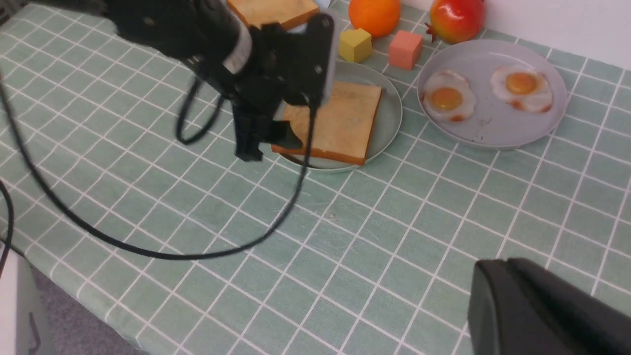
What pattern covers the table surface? A grid of squares
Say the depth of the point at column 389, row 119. about 59.4 centimeters
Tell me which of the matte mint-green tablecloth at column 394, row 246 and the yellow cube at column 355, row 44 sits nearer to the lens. the matte mint-green tablecloth
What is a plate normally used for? It is used for holding and serving food.
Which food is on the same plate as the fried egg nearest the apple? Another fried egg
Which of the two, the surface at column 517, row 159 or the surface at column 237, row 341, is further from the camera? the surface at column 517, row 159
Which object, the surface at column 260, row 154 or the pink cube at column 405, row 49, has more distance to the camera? the pink cube at column 405, row 49
